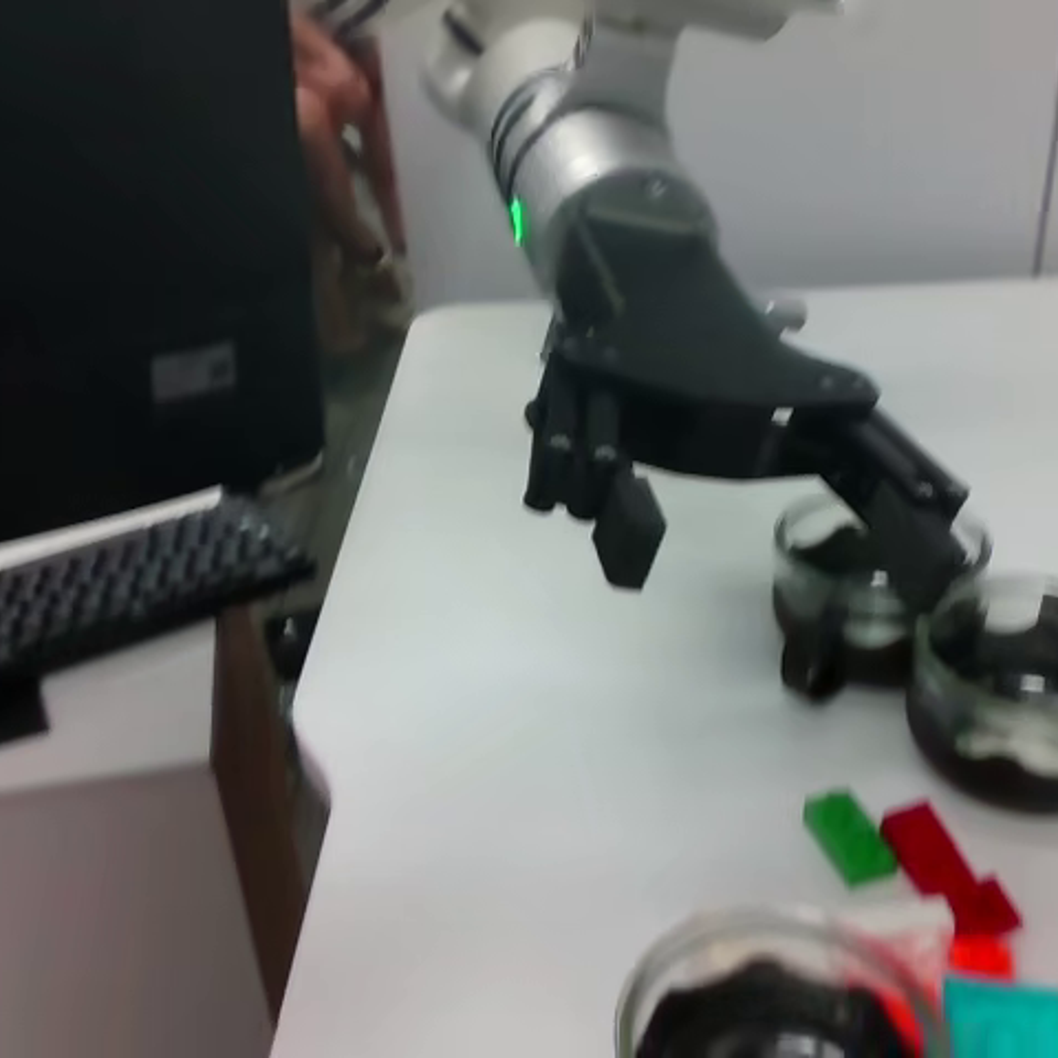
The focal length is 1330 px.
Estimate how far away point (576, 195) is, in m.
0.447
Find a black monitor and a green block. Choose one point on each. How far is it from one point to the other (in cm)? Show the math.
Black monitor: at (89, 336), depth ≈ 74.2 cm
Green block: at (834, 816), depth ≈ 40.7 cm
Difference in the image plane ≈ 39.8 cm
Depth difference = 74.2 − 40.7 = 33.5 cm
Straight-line distance = √(difference in the image plane² + depth difference²) = √(39.8² + 33.5²) = 52.0 cm
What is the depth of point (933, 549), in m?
0.376
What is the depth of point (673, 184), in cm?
45.1
